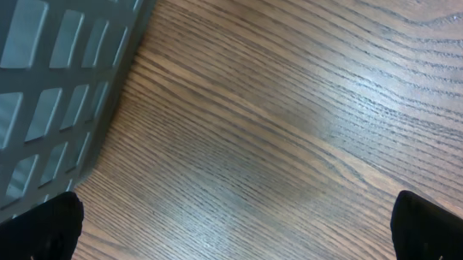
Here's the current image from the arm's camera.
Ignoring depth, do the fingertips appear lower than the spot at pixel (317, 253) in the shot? No
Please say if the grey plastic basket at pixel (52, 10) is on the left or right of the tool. Left
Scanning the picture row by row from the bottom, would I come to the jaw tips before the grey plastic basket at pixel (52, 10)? Yes
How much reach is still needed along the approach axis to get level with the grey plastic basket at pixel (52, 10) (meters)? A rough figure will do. Approximately 0.04 m
